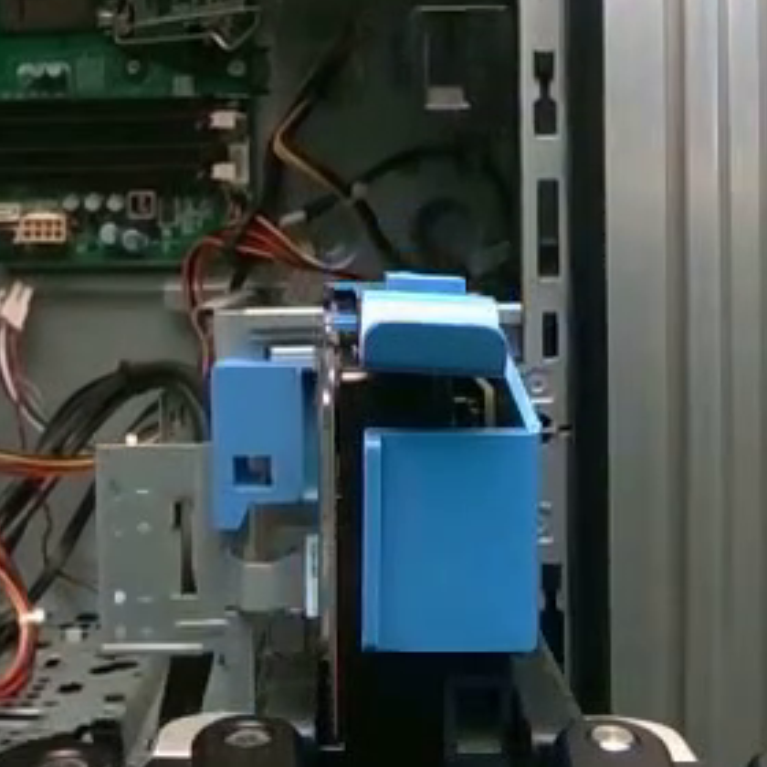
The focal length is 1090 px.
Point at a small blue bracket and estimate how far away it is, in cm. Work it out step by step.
Pixel: (261, 447)
Edges: (262, 357), (262, 505)
Apparent size = 505 − 357 = 148 px
Real size ≈ 4.0 cm
Depth = focal length × real size ÷ apparent size = 1090 × 4.0 ÷ 148 = 29.5 cm
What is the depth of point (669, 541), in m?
0.464
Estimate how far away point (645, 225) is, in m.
0.462
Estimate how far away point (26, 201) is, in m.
0.446
